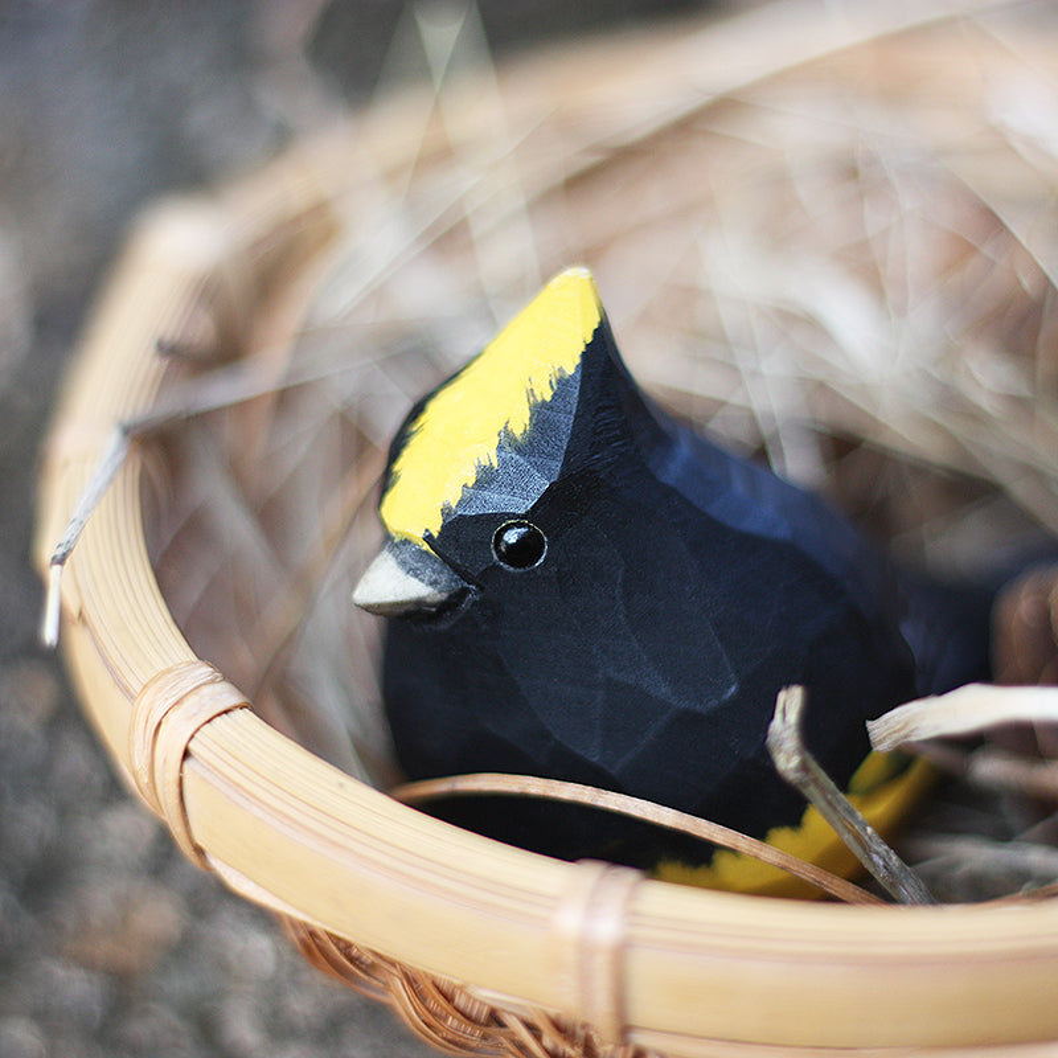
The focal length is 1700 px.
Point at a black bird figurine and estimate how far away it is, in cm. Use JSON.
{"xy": [635, 607], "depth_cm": 14.1}
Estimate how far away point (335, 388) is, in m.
0.194
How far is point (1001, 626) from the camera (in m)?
0.172
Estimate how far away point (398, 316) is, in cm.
19.8
